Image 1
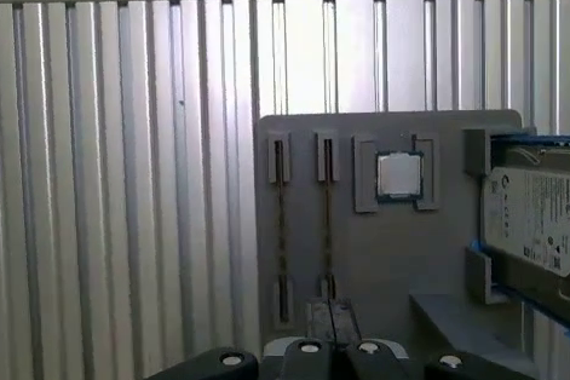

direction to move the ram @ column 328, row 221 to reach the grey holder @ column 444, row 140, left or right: right
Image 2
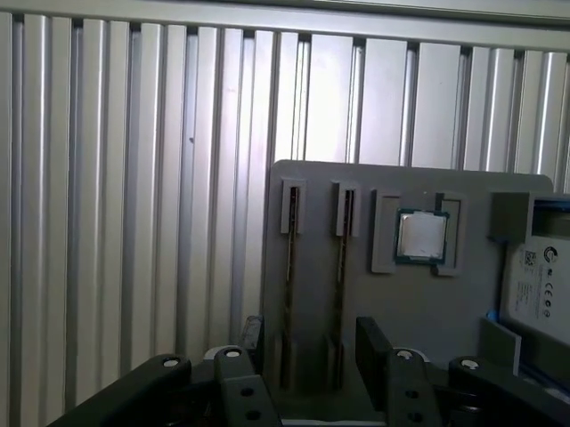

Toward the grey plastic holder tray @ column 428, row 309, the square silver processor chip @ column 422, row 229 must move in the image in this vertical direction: down.
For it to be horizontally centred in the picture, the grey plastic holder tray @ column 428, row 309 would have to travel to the left.
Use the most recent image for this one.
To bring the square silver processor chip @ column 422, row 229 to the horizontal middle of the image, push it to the left.
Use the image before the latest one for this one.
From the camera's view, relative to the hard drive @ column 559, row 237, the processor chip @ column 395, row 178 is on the left.
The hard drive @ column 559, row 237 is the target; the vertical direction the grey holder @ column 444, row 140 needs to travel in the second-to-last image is down.
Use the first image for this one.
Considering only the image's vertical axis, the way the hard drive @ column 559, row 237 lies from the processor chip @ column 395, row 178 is down.
